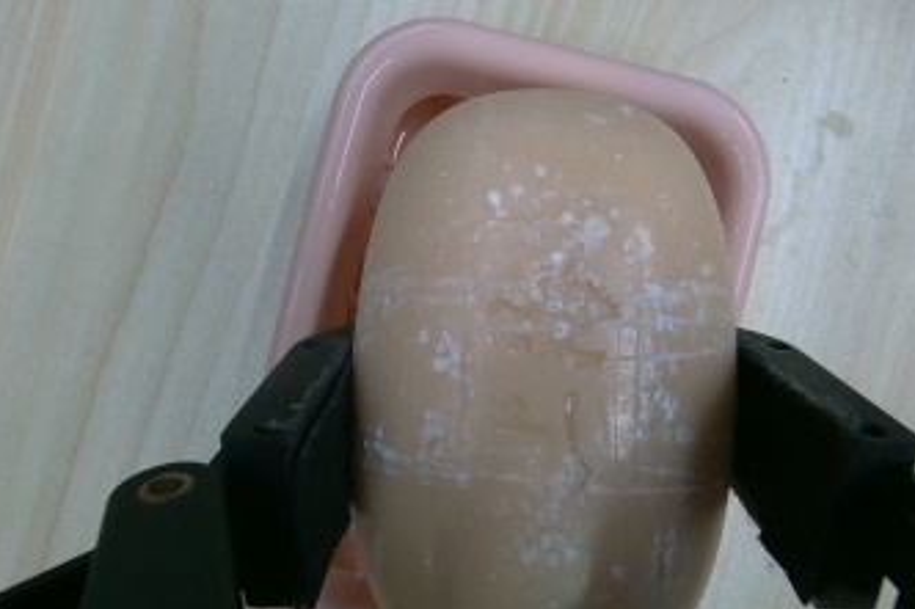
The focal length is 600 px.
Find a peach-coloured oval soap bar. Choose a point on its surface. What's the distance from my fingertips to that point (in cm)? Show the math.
Where the fingertips would meet: pixel (536, 370), depth ≈ 11.4 cm
Peach-coloured oval soap bar: pixel (547, 340), depth ≈ 7.4 cm
Forward = object depth - fingertip depth = 7.4 - 11.4 = -4.0 cm
Right of the fingertips ≈ -0.2 cm
Down from the fingertips ≈ -0.6 cm
Distance = √(forward² + right² + down²) = √((-4.0)² + (-0.2)² + (-0.6)²) = 4.0 cm
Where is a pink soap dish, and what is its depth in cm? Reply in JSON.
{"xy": [439, 62], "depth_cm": 11.7}
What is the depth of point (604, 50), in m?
0.143
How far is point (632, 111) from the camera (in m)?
0.085
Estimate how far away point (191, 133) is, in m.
0.143
